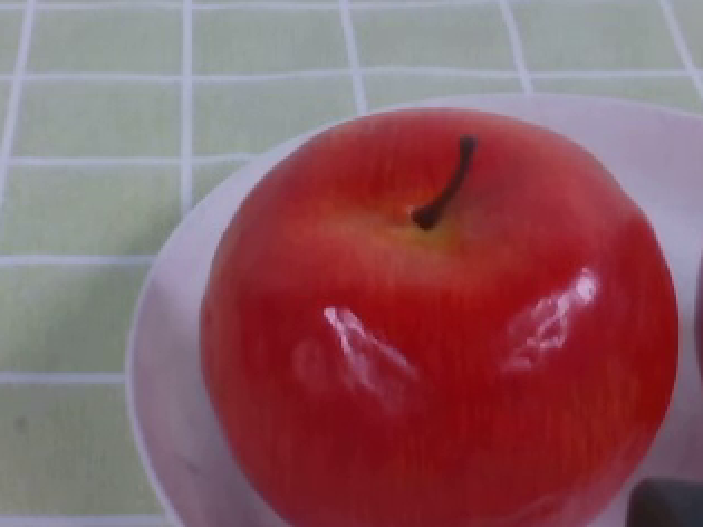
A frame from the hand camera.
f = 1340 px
Find the distance between the apples at 440,340 and the camera. Use a full sentence.
The range from the camera to the apples at 440,340 is 0.208 m.
Are the camera and the spot at 425,197 less than 0.14 m apart?
no
What's the as-the-crow-flies distance from the spot at 556,280 to the apples at 440,340? Reply in plain English.
Straight-line distance, the spot at 556,280 to the apples at 440,340: 0.021 m.
In this picture, how far from the camera is the spot at 472,349? Use a full sentence.
From the viewpoint of this photo, the spot at 472,349 is 0.208 m away.
Compute the depth of the spot at 16,391 in camera coordinates. Use a full sentence.
Along the camera's viewing axis, the spot at 16,391 is 0.287 m out.
Between the spot at 306,18 and the spot at 16,391, what's the distance? Use a full sentence.
Taking depth into account, the spot at 306,18 and the spot at 16,391 are 0.171 m apart.
